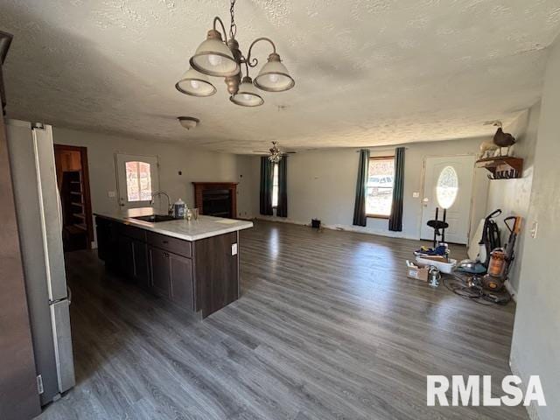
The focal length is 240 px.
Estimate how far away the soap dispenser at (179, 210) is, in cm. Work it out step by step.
Edges: (180, 198), (179, 218)
Real size ≈ 27.8 cm
Apparent size = √((180 - 179)² + (218 - 198)²) = 20 px
Distance = focal length × real size / apparent size = 240 × 27.8 / 20 = 333.6 cm
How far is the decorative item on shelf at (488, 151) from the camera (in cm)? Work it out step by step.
Edges: (479, 150), (499, 150)
Real size ≈ 30.8 cm
Apparent size = 499 - 479 = 20 px
Distance = focal length × real size / apparent size = 240 × 30.8 / 20 = 369.6 cm
